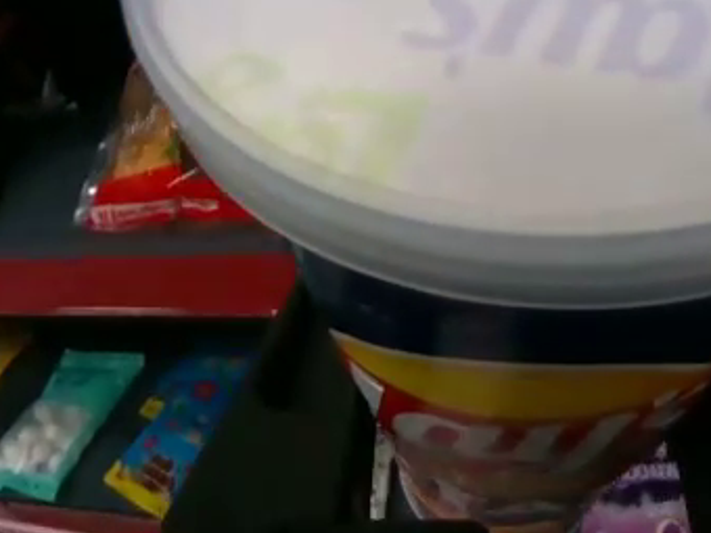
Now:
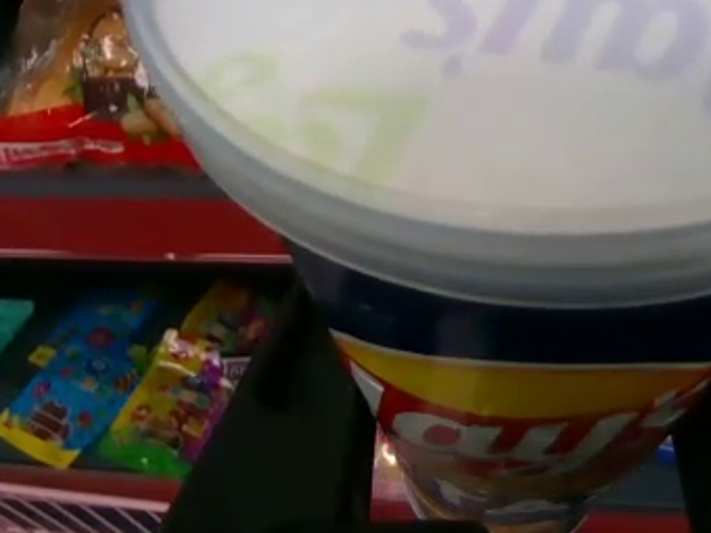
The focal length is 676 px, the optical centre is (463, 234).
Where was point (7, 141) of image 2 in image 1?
[113, 202]
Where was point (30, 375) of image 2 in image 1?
[140, 427]
